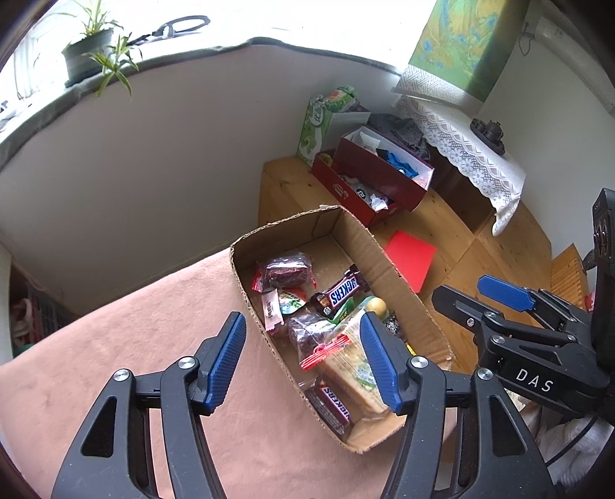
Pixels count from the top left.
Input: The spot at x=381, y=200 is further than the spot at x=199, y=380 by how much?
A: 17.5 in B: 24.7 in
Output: B
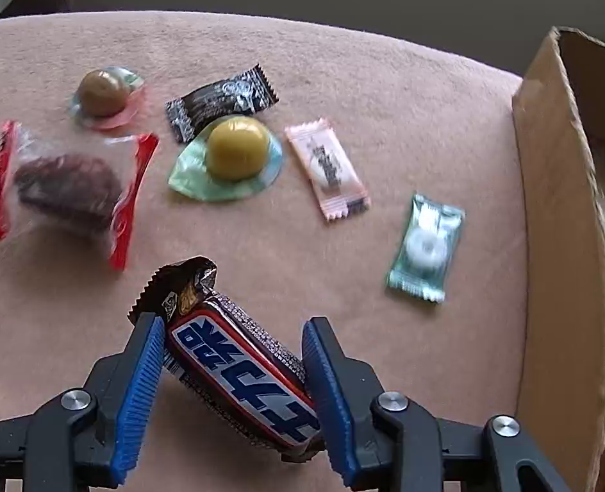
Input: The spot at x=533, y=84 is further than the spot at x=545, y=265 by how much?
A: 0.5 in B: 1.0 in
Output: B
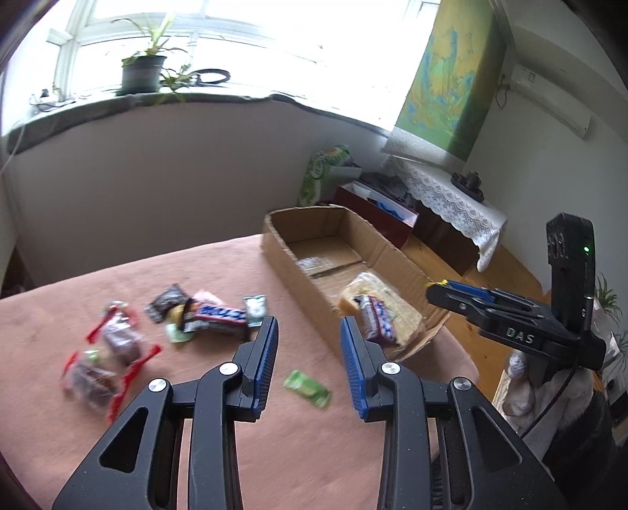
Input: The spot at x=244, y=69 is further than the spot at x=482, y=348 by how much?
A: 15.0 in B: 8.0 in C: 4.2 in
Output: A
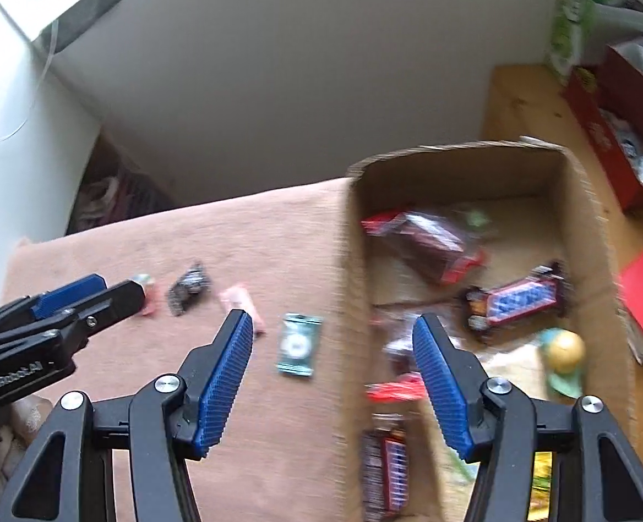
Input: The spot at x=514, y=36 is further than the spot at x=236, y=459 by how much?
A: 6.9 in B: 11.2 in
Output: B
